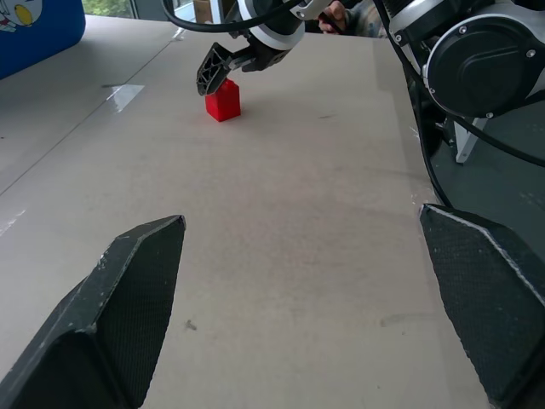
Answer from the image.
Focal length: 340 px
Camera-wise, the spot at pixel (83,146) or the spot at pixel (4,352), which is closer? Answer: The spot at pixel (4,352)
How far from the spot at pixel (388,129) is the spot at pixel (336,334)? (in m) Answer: About 0.257 m
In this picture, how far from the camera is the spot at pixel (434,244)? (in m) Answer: About 0.094 m
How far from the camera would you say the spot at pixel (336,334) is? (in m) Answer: About 0.204 m
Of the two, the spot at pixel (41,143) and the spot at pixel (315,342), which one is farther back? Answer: The spot at pixel (41,143)
